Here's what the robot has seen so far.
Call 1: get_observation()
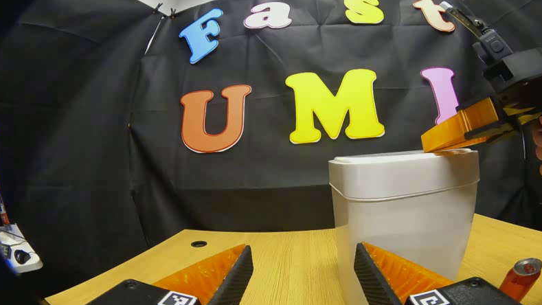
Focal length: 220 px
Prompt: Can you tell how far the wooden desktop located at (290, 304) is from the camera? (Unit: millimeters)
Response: 300 millimeters

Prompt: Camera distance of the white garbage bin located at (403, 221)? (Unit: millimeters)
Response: 190 millimeters

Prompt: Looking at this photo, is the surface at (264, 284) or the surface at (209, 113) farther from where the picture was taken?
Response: The surface at (209, 113)

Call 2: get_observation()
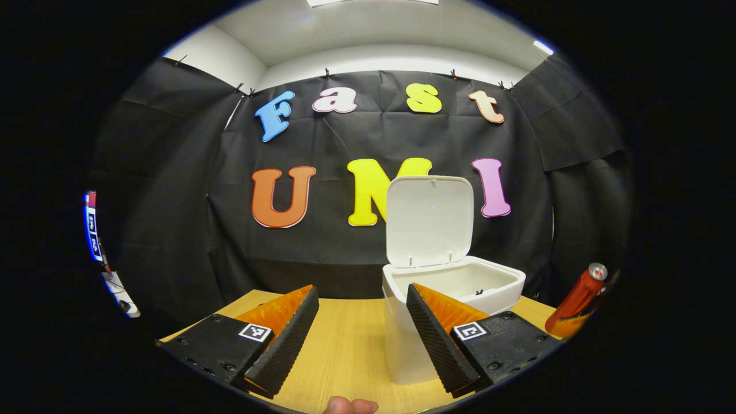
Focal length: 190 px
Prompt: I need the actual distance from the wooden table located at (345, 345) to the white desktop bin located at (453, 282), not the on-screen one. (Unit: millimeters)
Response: 328 millimeters

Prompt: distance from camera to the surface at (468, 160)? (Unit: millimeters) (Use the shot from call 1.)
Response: 176 millimeters

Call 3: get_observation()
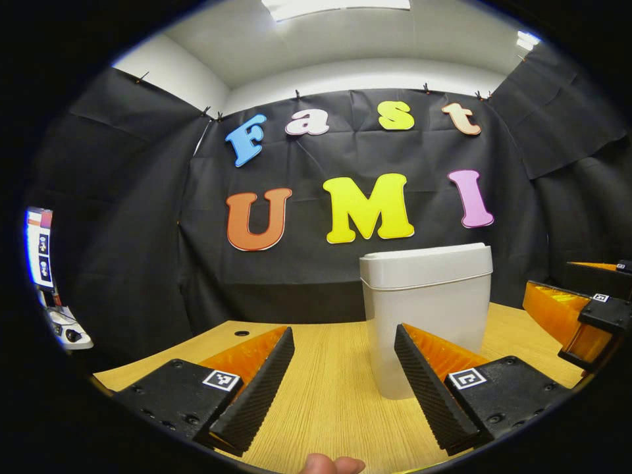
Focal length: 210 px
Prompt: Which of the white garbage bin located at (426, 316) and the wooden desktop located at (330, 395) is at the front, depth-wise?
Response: The white garbage bin

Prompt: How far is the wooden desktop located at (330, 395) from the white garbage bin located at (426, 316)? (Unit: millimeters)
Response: 251 millimeters

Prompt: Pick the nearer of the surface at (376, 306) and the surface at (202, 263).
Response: The surface at (376, 306)

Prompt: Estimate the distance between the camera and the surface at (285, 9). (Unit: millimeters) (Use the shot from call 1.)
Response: 804 millimeters

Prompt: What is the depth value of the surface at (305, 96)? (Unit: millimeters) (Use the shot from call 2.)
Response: 737 millimeters

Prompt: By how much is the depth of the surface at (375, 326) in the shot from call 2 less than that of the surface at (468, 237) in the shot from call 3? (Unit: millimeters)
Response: 225 millimeters

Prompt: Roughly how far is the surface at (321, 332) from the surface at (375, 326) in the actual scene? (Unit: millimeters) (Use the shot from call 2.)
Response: 161 millimeters

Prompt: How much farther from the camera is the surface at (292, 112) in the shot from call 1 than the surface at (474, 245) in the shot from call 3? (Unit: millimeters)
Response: 546 millimeters

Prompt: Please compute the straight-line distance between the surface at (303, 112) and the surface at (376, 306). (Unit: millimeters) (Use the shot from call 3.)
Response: 1073 millimeters

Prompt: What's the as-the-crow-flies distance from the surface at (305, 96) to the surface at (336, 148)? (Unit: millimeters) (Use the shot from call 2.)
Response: 411 millimeters

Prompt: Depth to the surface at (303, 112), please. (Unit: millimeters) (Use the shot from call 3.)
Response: 909 millimeters

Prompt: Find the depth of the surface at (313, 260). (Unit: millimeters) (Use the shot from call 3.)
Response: 775 millimeters

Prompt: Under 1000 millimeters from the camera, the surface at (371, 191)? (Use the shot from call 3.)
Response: Yes

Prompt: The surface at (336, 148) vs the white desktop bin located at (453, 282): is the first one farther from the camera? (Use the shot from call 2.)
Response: Yes

